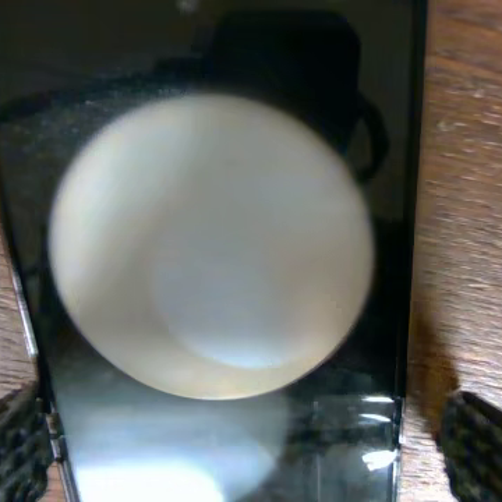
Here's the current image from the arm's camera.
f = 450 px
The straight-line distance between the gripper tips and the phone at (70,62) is 0.075 m.
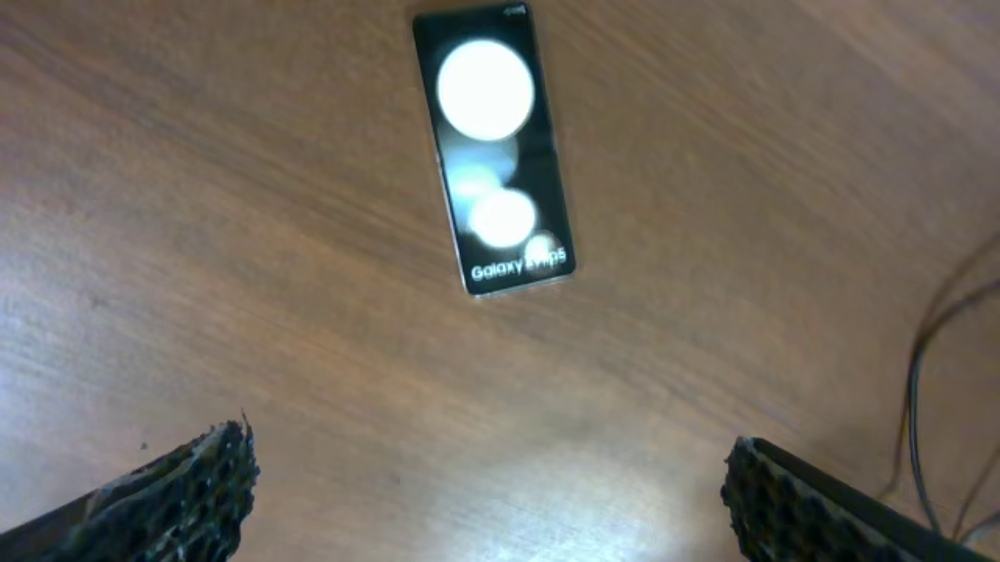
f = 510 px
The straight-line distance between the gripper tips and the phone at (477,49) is 0.261 m.
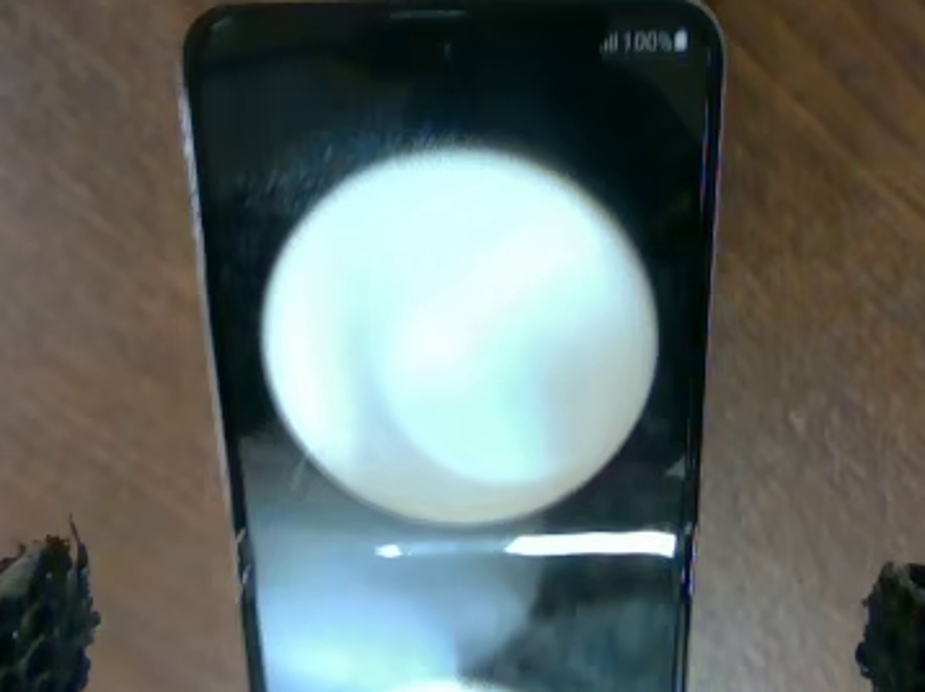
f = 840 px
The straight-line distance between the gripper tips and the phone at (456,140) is 0.060 m.
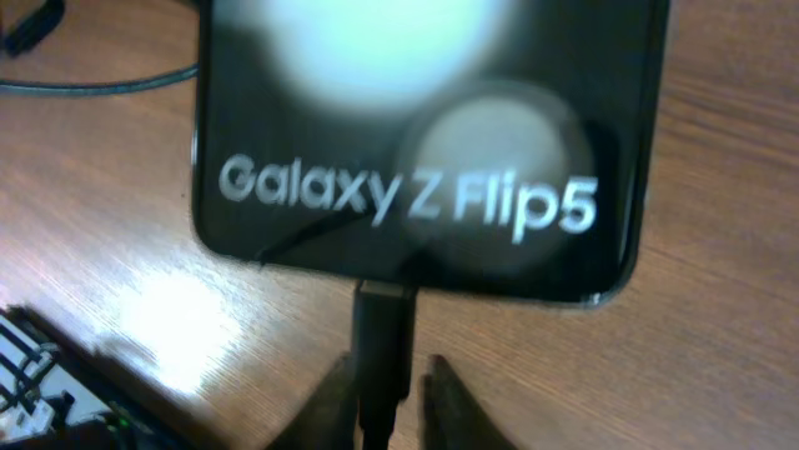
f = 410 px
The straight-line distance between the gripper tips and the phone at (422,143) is 0.060 m.
